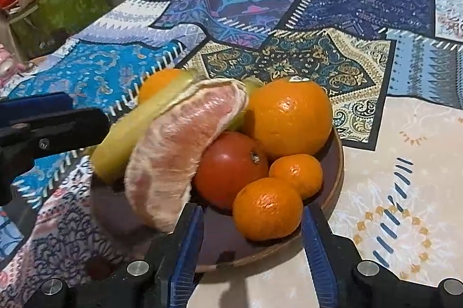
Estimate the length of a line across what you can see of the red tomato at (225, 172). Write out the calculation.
Actual span ≈ 4.8 cm
Endpoints: (201, 196), (257, 142)
Span in pixels = √((257 - 201)² + (196 - 142)²) = 78 px
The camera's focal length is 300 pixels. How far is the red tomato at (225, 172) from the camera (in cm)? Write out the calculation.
Distance = focal length × actual span / span in pixels = 300 × 4.8 / 78 = 18.5 cm
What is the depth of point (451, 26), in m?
0.310
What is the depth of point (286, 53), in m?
0.340
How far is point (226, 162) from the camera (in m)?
0.170
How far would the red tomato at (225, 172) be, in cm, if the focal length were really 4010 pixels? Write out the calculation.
Distance = focal length × actual span / span in pixels = 4010 × 4.8 / 78 = 246.8 cm
